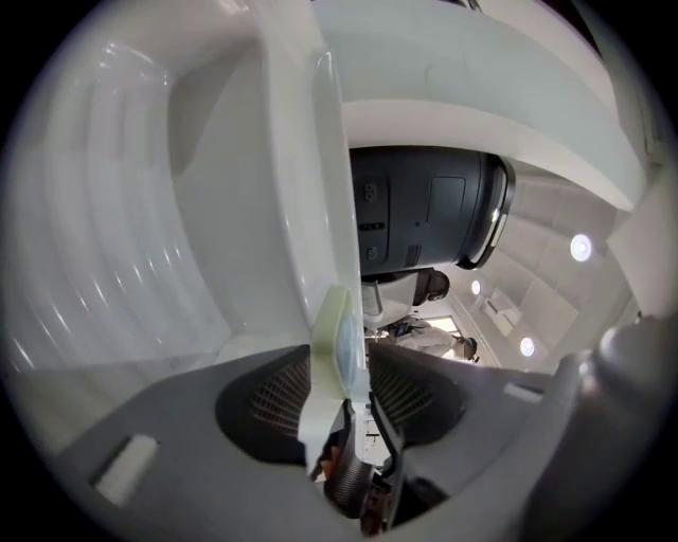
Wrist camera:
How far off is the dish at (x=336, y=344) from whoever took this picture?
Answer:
That's 4.4 in.
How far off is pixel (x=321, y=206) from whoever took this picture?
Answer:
That's 5.3 in.
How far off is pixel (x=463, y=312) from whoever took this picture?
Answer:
That's 194.6 in.
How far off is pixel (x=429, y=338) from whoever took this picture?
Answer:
That's 45.1 in.
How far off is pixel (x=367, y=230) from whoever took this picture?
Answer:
That's 20.3 in.
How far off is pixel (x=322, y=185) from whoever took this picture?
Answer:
That's 5.4 in.
